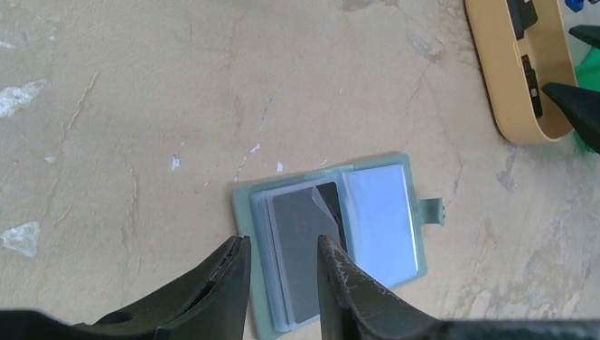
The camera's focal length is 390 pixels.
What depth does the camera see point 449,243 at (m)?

0.354 m

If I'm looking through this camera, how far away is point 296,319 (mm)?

250 mm

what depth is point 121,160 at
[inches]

8.6 in

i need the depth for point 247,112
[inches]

10.3 in

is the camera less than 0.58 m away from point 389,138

yes

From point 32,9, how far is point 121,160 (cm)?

8.9 cm

